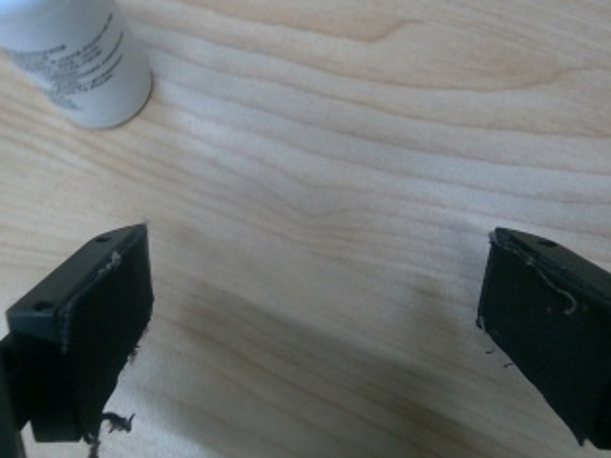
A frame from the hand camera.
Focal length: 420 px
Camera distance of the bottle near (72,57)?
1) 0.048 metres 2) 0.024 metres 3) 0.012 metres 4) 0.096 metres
4
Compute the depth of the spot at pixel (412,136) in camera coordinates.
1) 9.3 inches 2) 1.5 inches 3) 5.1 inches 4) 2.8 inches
3
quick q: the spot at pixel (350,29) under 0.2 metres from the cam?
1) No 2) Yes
2
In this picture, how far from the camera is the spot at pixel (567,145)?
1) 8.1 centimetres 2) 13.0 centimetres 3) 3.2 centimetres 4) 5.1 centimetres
2
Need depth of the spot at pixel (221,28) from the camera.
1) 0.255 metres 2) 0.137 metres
2
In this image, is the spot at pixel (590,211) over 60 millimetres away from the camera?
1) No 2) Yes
2
